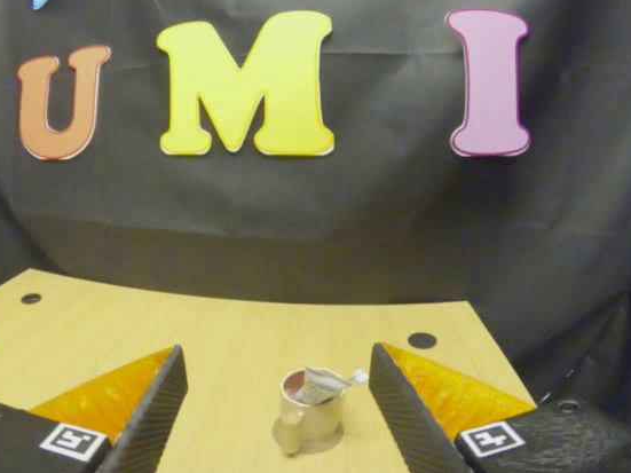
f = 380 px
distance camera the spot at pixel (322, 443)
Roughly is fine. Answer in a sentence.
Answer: In this image, the depth of the spot at pixel (322, 443) is roughly 44 cm.
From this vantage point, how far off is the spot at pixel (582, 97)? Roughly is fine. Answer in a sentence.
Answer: The depth of the spot at pixel (582, 97) is 58 cm.
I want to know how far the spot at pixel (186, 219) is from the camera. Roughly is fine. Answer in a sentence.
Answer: The depth of the spot at pixel (186, 219) is 76 cm.
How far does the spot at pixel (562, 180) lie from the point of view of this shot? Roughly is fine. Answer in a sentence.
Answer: From the lens, the spot at pixel (562, 180) is about 65 cm away.
